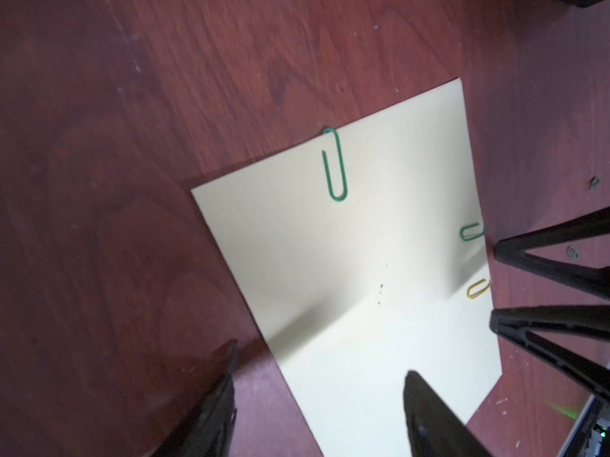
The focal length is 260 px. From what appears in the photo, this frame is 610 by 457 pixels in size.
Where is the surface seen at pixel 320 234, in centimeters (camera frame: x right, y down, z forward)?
(0.7, 0.3, 10.8)

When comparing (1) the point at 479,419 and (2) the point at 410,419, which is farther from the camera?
(1) the point at 479,419

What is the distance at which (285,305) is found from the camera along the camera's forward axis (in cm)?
10.4

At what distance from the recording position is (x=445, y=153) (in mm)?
137

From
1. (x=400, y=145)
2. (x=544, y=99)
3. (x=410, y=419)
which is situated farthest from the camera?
(x=544, y=99)

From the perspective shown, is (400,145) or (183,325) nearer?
(183,325)

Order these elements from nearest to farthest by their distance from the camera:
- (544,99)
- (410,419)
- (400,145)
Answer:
(410,419)
(400,145)
(544,99)

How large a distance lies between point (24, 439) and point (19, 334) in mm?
28

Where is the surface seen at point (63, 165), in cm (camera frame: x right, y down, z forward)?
(-6.4, -1.6, 7.3)

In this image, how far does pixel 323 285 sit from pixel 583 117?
0.280 metres

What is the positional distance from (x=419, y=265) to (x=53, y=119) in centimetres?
15.1

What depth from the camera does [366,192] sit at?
0.117 m

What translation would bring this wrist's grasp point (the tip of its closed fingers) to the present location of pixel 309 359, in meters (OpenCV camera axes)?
(-0.004, 0.001, 0.018)

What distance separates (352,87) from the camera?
10.9 cm

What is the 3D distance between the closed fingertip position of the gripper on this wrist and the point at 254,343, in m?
0.029

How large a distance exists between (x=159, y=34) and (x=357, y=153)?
76 millimetres

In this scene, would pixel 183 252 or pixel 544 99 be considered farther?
pixel 544 99

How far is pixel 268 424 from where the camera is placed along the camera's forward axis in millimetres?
106

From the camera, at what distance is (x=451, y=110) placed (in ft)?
0.448

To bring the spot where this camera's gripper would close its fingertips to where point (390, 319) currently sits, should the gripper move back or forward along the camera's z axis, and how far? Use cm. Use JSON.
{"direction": "forward", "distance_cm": 3.7}

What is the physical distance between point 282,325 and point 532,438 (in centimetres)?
30.8

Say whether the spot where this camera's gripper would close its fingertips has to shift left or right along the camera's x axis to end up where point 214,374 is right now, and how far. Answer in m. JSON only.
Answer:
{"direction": "left", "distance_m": 0.039}

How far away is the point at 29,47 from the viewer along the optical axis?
0.069 meters

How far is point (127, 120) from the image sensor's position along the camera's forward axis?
0.256 feet

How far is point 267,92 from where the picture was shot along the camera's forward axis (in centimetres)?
9.4

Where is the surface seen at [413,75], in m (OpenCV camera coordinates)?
(0.052, -0.069, 0.123)
